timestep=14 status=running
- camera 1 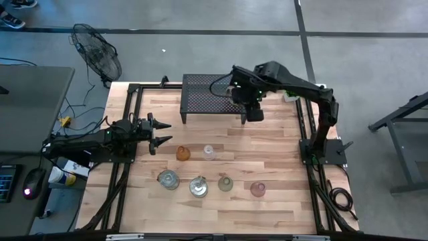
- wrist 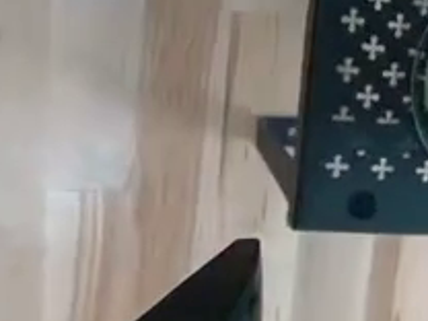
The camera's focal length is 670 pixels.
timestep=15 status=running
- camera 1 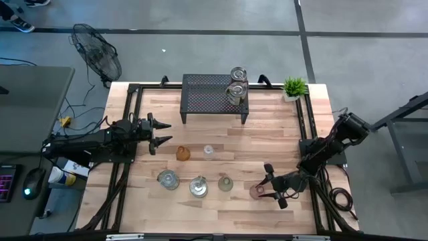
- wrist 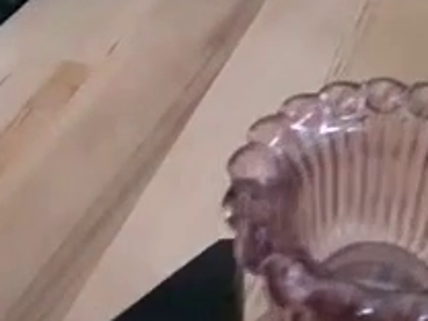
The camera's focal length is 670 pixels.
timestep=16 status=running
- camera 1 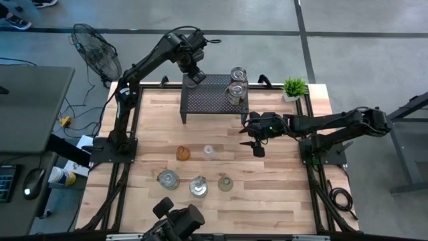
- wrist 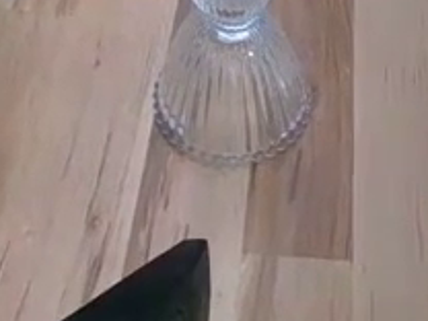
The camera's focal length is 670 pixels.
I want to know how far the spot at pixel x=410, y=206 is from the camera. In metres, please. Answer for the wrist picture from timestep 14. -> 0.229 m
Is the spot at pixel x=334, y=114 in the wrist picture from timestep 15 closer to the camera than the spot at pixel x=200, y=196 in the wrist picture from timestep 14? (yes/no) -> yes
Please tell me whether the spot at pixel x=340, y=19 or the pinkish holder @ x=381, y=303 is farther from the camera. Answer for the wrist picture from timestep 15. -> the spot at pixel x=340, y=19
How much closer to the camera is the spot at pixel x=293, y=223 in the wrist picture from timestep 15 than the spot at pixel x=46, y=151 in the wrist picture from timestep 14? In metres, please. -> 0.268 m
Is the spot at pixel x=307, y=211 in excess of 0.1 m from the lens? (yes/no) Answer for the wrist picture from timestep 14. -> yes
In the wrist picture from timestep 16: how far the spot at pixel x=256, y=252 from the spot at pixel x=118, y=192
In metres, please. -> 0.063 m
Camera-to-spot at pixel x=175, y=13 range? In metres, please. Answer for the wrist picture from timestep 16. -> 0.336 m
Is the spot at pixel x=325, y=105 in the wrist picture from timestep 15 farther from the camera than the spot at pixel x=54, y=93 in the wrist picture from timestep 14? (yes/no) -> no
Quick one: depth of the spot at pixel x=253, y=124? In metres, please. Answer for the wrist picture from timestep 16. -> 0.280 m
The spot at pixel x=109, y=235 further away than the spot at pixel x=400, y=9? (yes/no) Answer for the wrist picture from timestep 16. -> no
